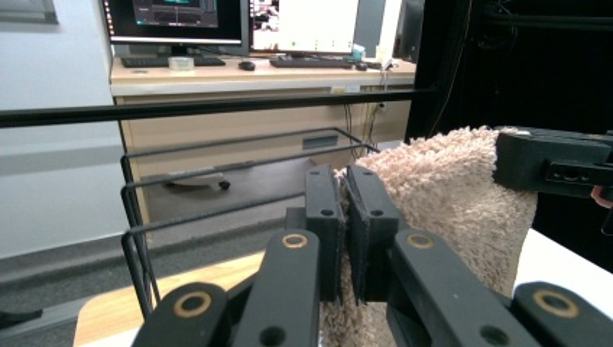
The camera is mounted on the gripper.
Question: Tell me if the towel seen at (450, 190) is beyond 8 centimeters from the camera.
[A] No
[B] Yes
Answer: B

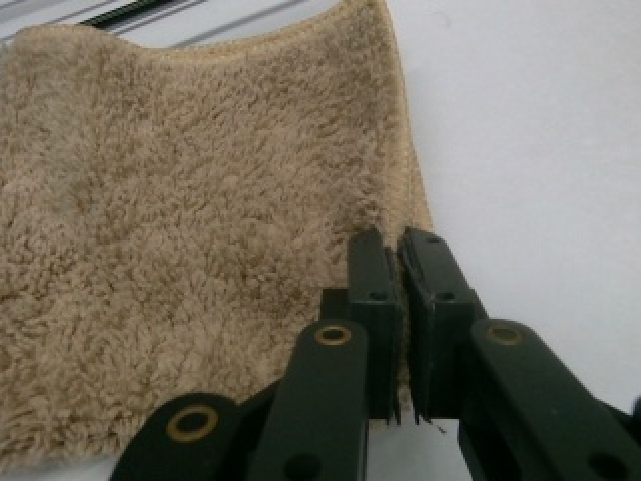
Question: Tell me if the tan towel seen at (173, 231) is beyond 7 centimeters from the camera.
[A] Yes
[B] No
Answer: A

